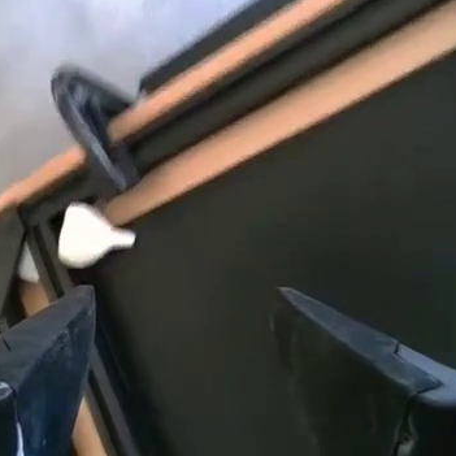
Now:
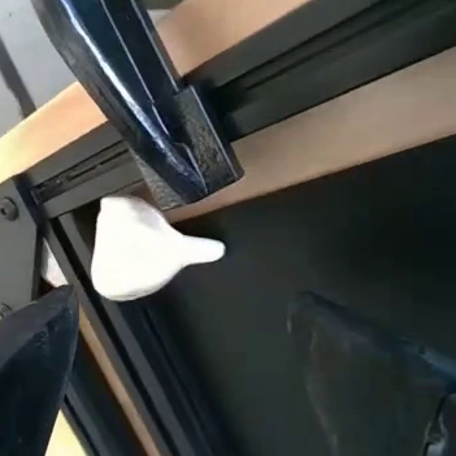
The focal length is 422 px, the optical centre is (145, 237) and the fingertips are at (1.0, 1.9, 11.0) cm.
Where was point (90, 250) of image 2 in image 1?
[56, 243]
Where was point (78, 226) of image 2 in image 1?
[51, 229]
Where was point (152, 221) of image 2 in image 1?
[96, 216]
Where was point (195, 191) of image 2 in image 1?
[120, 188]
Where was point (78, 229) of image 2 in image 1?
[50, 230]
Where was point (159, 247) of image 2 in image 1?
[98, 231]
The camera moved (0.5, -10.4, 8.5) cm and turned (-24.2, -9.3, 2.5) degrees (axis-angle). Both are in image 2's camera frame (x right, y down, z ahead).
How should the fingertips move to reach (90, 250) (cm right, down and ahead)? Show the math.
Same point in image 1: (56, 243)
Lens distortion: small
Without the rotation = (56, 243) rotated by (24.2, 9.3, -2.5) degrees = (118, 59)
Parallax in y = 59 - 250 = -191 px
Pixels from centre = 59 - 237 = -178 px
Depth = (focal length · move down - pixels from centre · move ahead) / parallax = (422 · (-10.4) - (-178) · 8.5) / (-191) = (-4388.8 - (-1513)) / (-191) = -2875.8 / (-191) = 15.1 cm
Right of the camera = (x - centre x) · depth / focal length = (90 - 145) · 15.1 / 422 = -2.0 cm
Down from the camera = (y - centre y) · depth / focal length = (250 - 237) · 15.1 / 422 = 0.5 cm
From the fingertips = (right, down, depth) - fingertips = (-2.0, 0.5, 15.1) - (1.0, 1.9, 11.0) = (-3.0, -1.4, 4.1) cm
Between the fingers? no
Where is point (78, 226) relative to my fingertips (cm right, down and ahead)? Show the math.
Same point in image 1: (51, 229)
Lens distortion: small
Without the rotation = (51, 229) rotated by (24.2, 9.3, -2.5) degrees = (112, 43)
Parallax in y = 43 - 226 = -183 px
Pixels from centre = 43 - 237 = -194 px
Depth = (focal length · move down - pixels from centre · move ahead) / parallax = (422 · (-10.4) - (-194) · 8.5) / (-183) = (-4388.8 - (-1649)) / (-183) = -2739.8 / (-183) = 15.0 cm
Right of the camera = (x - centre x) · depth / focal length = (78 - 145) · 15.0 / 422 = -2.4 cm
Down from the camera = (y - centre y) · depth / focal length = (226 - 237) · 15.0 / 422 = -0.4 cm
From the fingertips = (right, down, depth) - fingertips = (-2.4, -0.4, 15.0) - (1.0, 1.9, 11.0) = (-3.4, -2.3, 4.0) cm
Between the fingers? no
